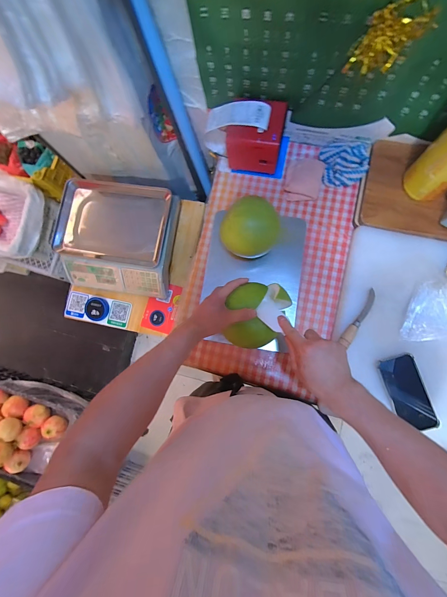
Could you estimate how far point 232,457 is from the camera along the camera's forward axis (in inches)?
12.25

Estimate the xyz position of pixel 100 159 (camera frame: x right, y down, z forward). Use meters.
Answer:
(-0.380, -0.425, 0.801)

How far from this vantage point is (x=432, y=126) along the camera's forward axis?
0.57m

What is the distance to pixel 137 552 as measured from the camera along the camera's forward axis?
0.20m

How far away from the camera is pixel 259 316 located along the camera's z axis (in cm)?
50.0

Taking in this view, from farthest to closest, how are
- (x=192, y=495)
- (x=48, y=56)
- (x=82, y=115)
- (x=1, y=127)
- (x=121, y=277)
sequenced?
(x=121, y=277) → (x=1, y=127) → (x=82, y=115) → (x=48, y=56) → (x=192, y=495)

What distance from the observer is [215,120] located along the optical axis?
627 mm

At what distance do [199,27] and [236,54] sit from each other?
0.08 m

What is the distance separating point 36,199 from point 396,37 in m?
1.17

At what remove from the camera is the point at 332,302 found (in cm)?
62.4

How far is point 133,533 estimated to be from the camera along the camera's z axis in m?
0.21

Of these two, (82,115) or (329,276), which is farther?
(329,276)

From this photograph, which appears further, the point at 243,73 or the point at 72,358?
the point at 72,358

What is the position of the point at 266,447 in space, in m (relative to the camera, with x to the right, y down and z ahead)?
(0.055, 0.191, 0.336)

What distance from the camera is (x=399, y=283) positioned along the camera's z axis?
0.58m

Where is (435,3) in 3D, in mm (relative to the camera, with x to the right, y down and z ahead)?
(325, -449, 398)

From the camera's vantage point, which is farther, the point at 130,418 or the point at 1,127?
the point at 1,127

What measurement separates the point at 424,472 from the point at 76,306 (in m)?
0.94

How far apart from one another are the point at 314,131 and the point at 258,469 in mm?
746

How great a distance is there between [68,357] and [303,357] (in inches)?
65.55

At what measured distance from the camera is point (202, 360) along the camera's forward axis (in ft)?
2.10

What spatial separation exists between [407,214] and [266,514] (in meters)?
0.67

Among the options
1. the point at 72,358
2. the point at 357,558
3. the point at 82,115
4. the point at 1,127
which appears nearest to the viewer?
the point at 357,558
